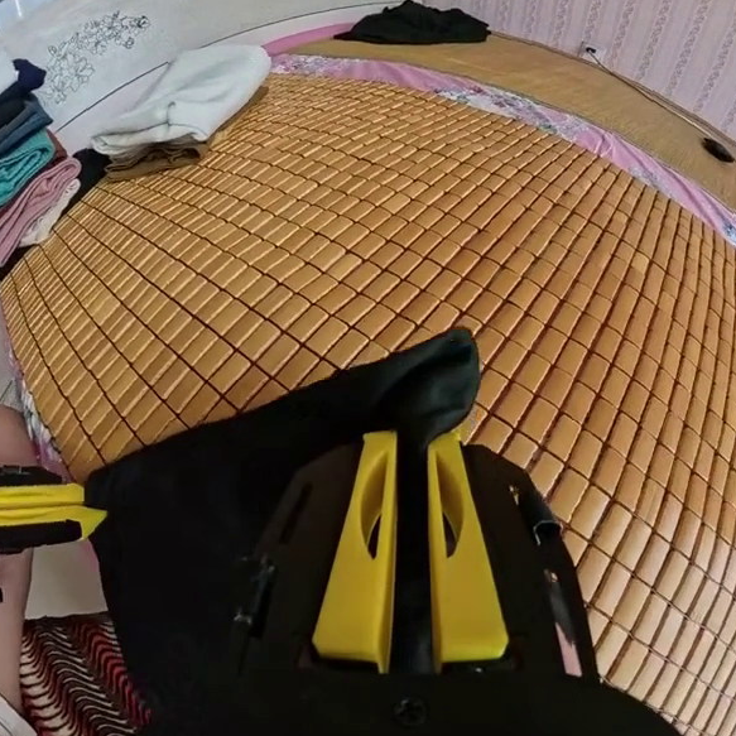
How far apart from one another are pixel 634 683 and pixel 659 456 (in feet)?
0.690

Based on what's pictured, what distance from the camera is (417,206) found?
1.467 feet

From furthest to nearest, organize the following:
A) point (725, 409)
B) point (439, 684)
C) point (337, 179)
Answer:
point (337, 179) > point (725, 409) > point (439, 684)

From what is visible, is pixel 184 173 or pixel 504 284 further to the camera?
pixel 184 173

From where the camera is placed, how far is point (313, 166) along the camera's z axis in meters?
0.513

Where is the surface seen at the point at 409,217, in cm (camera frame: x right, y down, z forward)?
(4.9, -19.3, 43.6)

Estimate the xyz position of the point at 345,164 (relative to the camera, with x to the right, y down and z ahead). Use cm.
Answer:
(-4.1, -31.4, 51.0)

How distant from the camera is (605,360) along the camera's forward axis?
30.9cm

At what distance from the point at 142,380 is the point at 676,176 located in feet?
3.327

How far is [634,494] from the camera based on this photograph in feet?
0.779

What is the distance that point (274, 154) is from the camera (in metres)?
0.541

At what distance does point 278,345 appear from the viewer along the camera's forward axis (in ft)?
1.137

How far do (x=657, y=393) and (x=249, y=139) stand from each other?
2.465 feet

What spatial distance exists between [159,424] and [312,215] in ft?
1.022

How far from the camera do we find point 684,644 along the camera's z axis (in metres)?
0.160

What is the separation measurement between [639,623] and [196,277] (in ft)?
1.898

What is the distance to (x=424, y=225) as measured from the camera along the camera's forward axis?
427 mm

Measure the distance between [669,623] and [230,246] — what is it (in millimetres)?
620

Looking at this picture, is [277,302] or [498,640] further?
[277,302]

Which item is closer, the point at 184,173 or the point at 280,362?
the point at 280,362

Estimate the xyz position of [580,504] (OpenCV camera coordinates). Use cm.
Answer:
(17.3, 10.7, 23.9)

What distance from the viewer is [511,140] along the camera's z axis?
546 millimetres

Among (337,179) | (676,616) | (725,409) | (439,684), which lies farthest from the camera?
(337,179)
